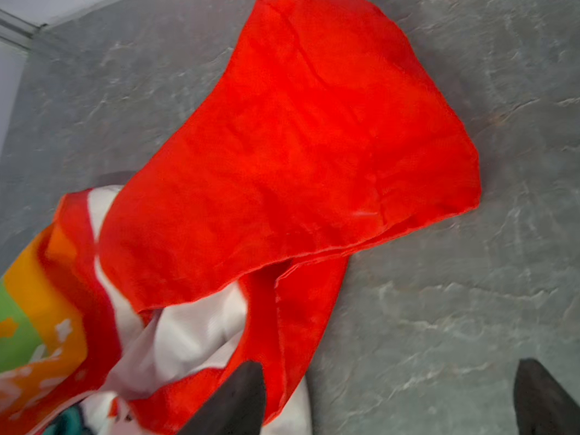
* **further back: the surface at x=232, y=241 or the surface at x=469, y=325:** The surface at x=232, y=241
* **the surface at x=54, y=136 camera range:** 53.0 cm
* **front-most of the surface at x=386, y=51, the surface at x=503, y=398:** The surface at x=503, y=398
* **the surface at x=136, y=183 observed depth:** 34.3 cm
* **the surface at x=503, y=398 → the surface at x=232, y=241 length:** 19.5 cm
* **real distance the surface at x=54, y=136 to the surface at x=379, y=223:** 46.1 cm
